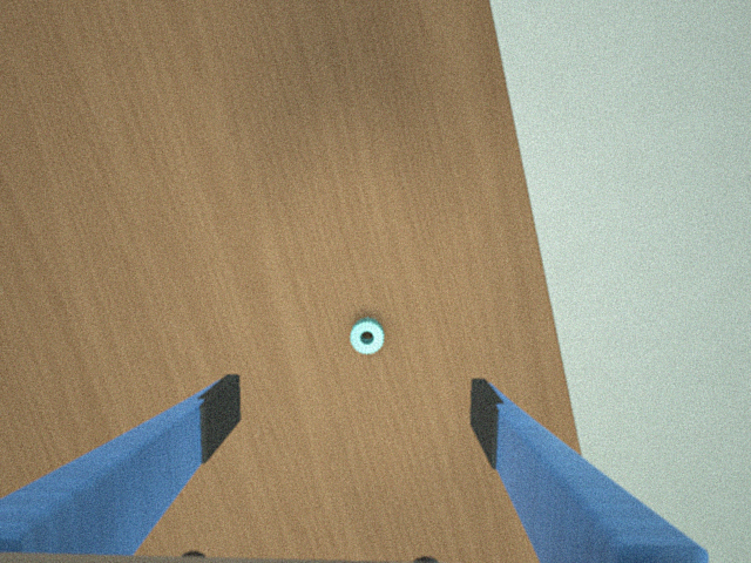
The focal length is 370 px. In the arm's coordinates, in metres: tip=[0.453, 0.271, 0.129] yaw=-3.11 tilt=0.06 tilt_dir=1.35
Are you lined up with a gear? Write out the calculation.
Gear: at (367, 343)
Going straight down, the gripper lands at: (372, 305)
Error right in the image ≈ -0.004 m
Error up in the image ≈ -0.031 m
Image right, in the arm's axes = (cos(yaw), sin(yaw)) = (cos(-3.11), sin(-3.11)) = (-1.000, -0.032)
Image up, in the arm's axes = (-sin(yaw), cos(yaw)) = (0.032, -1.000)
Move = error right × image right + error up × image up = -0.004 × (-1.000, -0.032) + (-0.031) × (0.032, -1.000) = (0.003, 0.031) m
Goal = tip + move = (0.453, 0.271) + (0.003, 0.031) = (0.456, 0.302) m
Distance to move = √(0.003² + 0.031²) = 0.031 m
Lined up (within 0.02 m)? 0.031 ≥ 0.02, so no
